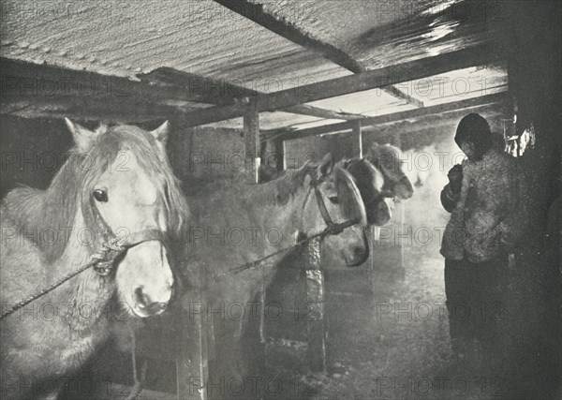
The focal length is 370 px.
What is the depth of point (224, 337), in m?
3.188
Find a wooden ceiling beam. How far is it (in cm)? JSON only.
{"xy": [350, 85], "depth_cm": 294.8}
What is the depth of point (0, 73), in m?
2.321
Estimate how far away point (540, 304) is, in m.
2.456
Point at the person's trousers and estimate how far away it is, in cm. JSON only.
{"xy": [476, 302], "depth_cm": 278.5}
